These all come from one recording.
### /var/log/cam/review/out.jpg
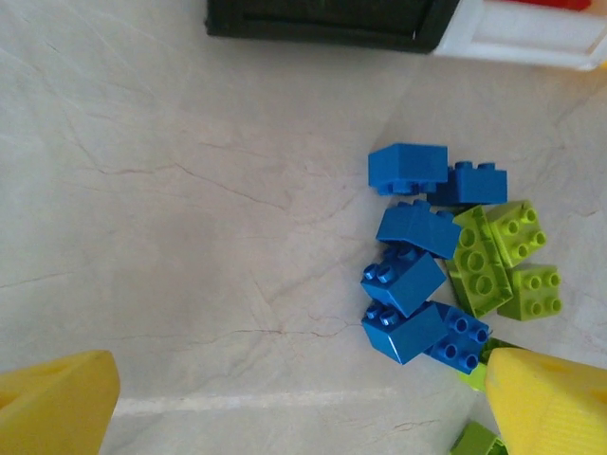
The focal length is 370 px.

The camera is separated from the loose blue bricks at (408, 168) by 19.0 centimetres.
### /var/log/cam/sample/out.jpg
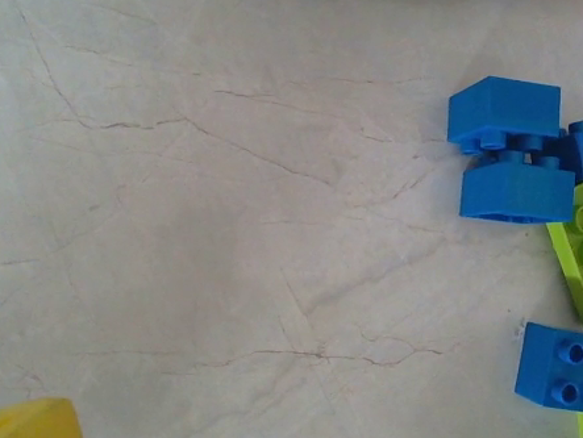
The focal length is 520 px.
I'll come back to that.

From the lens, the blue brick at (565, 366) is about 19.6 centimetres away.
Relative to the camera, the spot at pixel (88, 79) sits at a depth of 18.9 centimetres.
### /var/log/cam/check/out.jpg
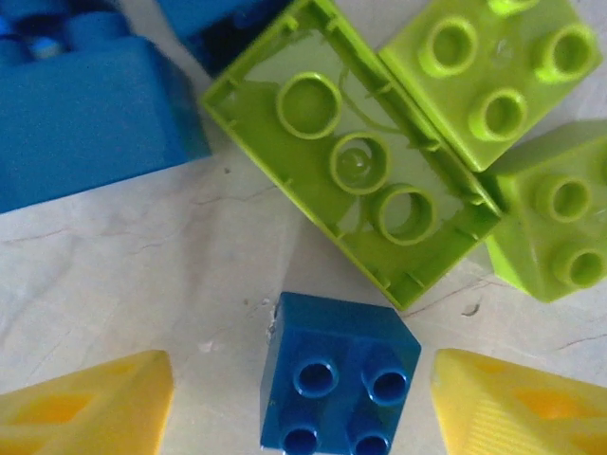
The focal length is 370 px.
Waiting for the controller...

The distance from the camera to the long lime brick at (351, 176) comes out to 8.0 centimetres.
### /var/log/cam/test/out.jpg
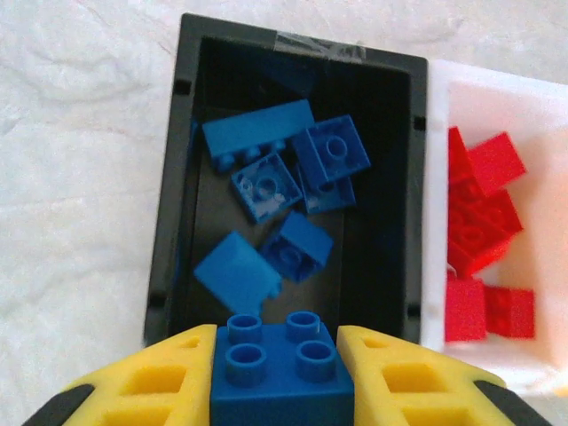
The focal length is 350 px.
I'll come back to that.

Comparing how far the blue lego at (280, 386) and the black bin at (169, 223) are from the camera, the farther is the black bin.
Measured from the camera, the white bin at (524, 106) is 19.4 centimetres away.
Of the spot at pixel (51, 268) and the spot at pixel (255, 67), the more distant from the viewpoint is the spot at pixel (51, 268).
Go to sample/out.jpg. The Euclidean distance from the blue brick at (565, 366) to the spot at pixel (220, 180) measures 15.4 centimetres.
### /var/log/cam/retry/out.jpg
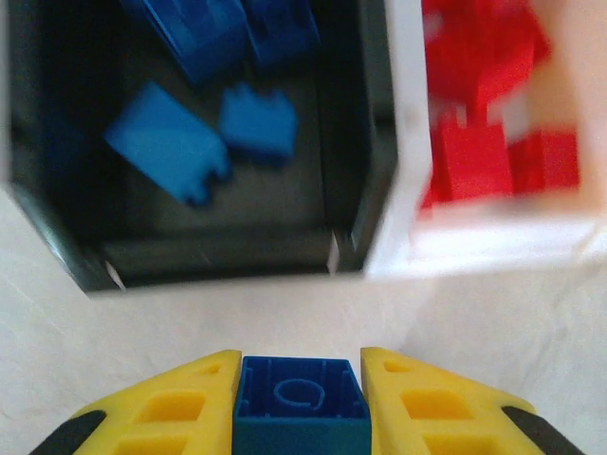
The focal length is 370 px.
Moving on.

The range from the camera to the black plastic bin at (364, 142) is 12.5 centimetres.
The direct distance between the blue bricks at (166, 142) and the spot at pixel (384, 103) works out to 9.0 centimetres.
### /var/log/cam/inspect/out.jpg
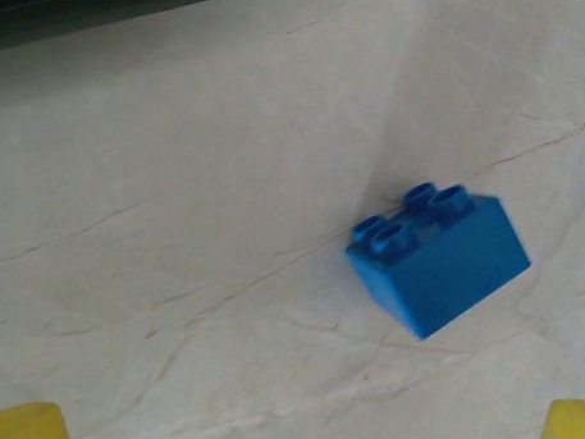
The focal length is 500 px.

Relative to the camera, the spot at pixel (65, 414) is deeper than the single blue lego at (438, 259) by 2.0 centimetres.
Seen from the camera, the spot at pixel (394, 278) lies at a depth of 10.7 centimetres.
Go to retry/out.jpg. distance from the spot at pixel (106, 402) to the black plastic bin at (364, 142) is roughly 10.1 centimetres
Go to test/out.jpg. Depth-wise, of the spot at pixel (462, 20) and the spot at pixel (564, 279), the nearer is the spot at pixel (564, 279).
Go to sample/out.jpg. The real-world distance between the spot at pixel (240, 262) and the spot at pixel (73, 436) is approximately 10.5 centimetres.
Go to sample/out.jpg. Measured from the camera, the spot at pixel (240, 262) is 19.6 centimetres away.
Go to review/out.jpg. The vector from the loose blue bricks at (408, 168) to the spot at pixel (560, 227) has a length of 15.1 centimetres.
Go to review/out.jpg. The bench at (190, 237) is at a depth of 18.9 centimetres.
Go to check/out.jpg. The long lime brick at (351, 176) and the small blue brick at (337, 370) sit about 4.2 centimetres from each other.
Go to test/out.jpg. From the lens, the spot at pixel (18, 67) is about 20.8 centimetres away.
